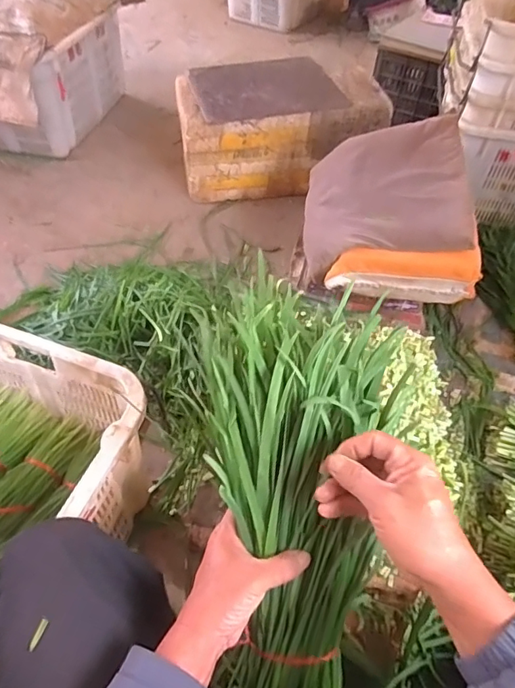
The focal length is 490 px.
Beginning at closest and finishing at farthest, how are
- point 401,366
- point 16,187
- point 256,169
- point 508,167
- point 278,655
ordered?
point 278,655, point 401,366, point 508,167, point 256,169, point 16,187

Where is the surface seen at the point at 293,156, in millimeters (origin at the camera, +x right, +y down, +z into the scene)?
(117, -598, 1556)

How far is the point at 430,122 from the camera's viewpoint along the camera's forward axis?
1.156 m

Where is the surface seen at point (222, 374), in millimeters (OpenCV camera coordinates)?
(-33, 29, 459)

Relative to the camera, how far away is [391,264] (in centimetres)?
104.3

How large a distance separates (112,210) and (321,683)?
1.483 meters

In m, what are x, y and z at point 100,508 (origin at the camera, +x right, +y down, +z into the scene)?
(-0.236, 0.246, 0.729)

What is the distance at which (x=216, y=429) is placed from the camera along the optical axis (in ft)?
1.524

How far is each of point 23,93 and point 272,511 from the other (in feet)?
5.620

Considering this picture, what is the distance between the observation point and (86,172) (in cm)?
181.8

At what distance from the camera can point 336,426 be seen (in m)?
0.463

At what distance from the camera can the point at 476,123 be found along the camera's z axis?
1.222 meters

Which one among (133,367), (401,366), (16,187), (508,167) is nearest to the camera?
(401,366)

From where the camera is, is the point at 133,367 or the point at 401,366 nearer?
the point at 401,366

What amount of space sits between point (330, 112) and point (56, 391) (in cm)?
113.9

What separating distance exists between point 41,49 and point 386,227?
1.293m

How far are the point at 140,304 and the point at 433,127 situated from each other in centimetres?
81.1

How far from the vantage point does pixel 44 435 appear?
85.1 centimetres

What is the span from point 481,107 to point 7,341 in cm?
118.5

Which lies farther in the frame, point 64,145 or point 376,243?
point 64,145

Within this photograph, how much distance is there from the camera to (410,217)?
102.5 centimetres

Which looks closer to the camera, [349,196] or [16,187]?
[349,196]

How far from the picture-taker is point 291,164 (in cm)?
157.7
